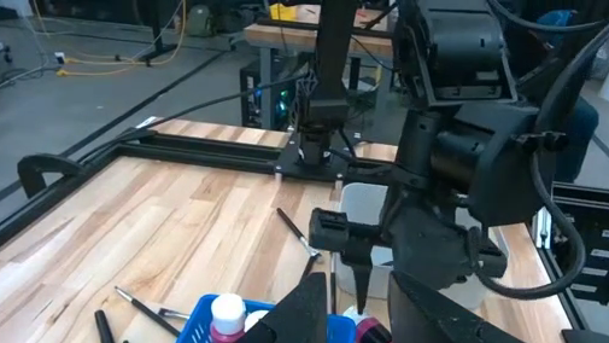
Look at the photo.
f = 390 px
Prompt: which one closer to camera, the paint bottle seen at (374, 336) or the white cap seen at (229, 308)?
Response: The white cap

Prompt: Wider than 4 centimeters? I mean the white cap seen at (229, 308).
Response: No

